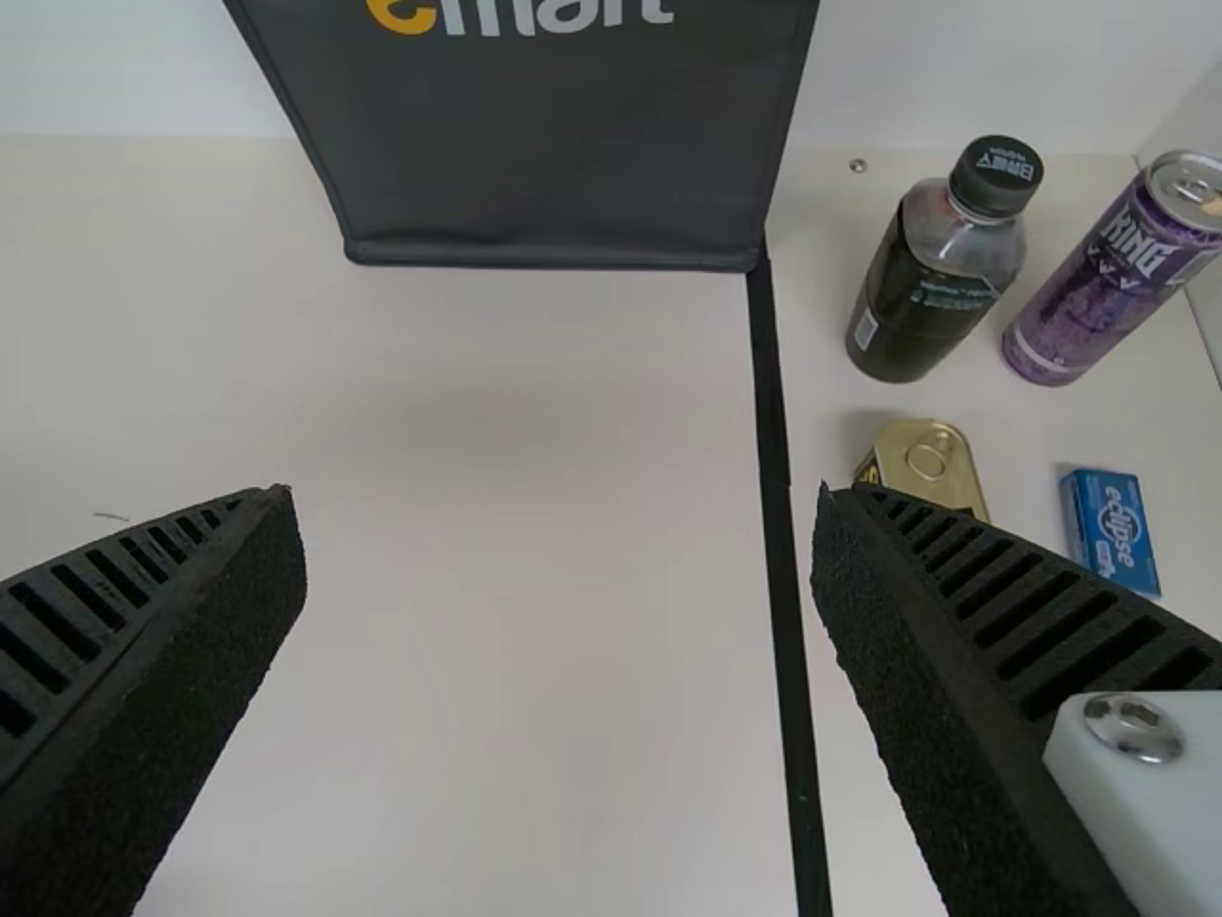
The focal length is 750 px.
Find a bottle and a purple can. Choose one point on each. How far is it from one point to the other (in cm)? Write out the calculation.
Bottle: at (951, 249), depth ≈ 39.5 cm
Purple can: at (1156, 237), depth ≈ 37.9 cm
Offset across the image ≈ 9.8 cm
Depth offset = 39.5 - 37.9 = 1.6 cm
Straight-line distance = sqrt(offset across the image^2 + depth offset^2) = sqrt(9.8^2 + 1.6^2) = 9.9 cm
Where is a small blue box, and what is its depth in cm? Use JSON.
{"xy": [1100, 501], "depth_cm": 45.1}
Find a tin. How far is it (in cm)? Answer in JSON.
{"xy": [919, 457], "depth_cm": 43.2}
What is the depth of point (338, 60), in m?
0.393
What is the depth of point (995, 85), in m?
0.546
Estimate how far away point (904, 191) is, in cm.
57.9
